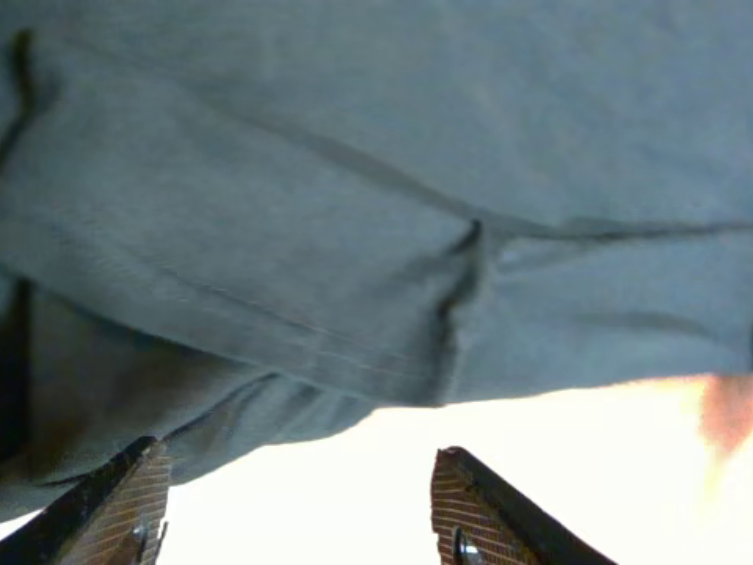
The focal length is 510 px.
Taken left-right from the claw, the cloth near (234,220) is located 22 mm left.
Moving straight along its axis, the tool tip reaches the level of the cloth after 83 mm.
